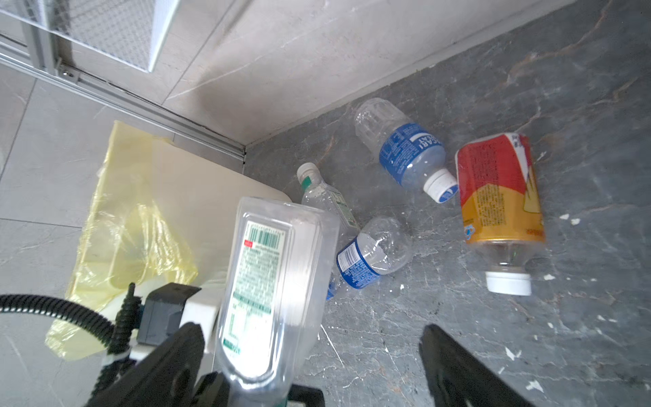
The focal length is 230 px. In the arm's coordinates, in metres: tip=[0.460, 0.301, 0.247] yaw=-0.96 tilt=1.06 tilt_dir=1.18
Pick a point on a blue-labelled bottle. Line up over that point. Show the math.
Blue-labelled bottle: pixel (410, 151)
Spot straight below the gripper: (454, 307)
Offset right in the image: about 0.003 m
Offset up in the image: about 0.156 m
Image right, in the arm's axes = (cos(yaw), sin(yaw)) = (cos(-0.96), sin(-0.96)) = (0.574, -0.819)
Image up, in the arm's axes = (-sin(yaw), cos(yaw)) = (0.819, 0.574)
Move = offset right * image right + offset up * image up = 0.003 * (0.574, -0.819) + 0.156 * (0.819, 0.574) = (0.129, 0.087) m
Target = tip + move = (0.460, 0.301) + (0.129, 0.087) = (0.589, 0.388) m
Length of the move = sqrt(0.129^2 + 0.087^2) = 0.156 m
Already lined up (within 0.02 m)? 0.156 >= 0.02, so no
